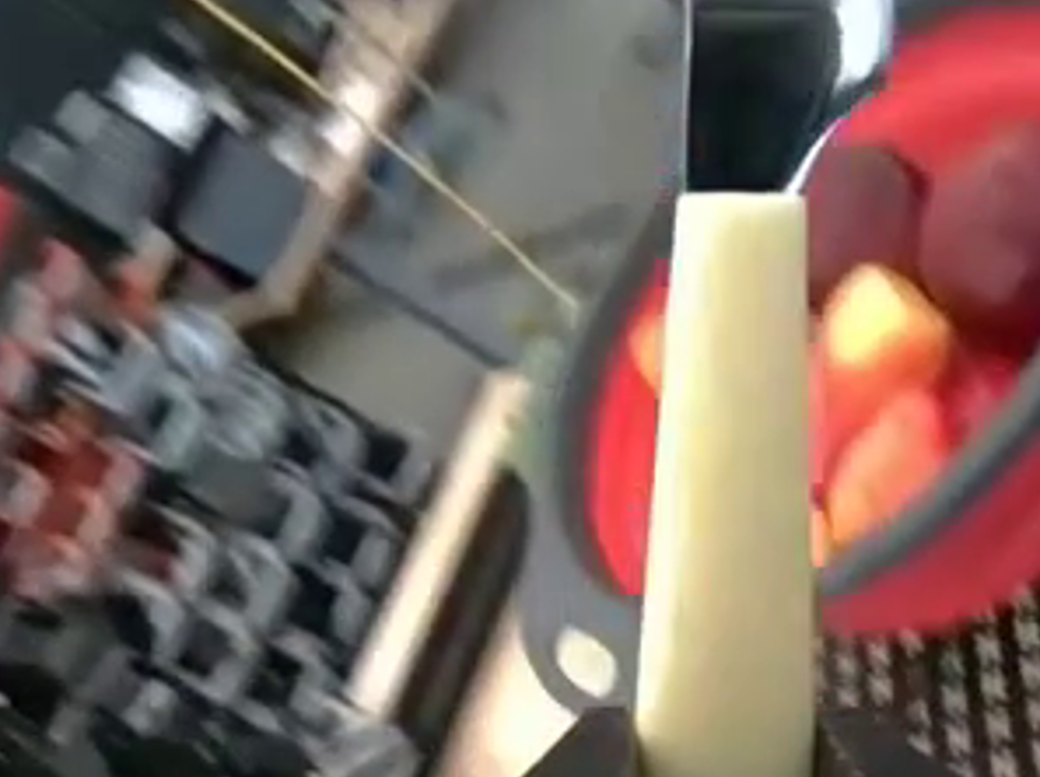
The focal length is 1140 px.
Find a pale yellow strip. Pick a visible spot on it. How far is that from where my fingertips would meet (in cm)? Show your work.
Where the fingertips would meet: at (714, 756), depth ≈ 10.9 cm
Pale yellow strip: at (726, 589), depth ≈ 10.4 cm
Forward = object depth - fingertip depth = 10.4 - 10.9 = -0.5 cm
Right of the fingertips ≈ 0.1 cm
Down from the fingertips ≈ -1.6 cm
Distance = √(forward² + right² + down²) = √((-0.5)² + 0.1² + (-1.6)²) = 1.7 cm
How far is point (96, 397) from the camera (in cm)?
221.7
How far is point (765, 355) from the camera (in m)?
0.106
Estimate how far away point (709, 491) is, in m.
0.105
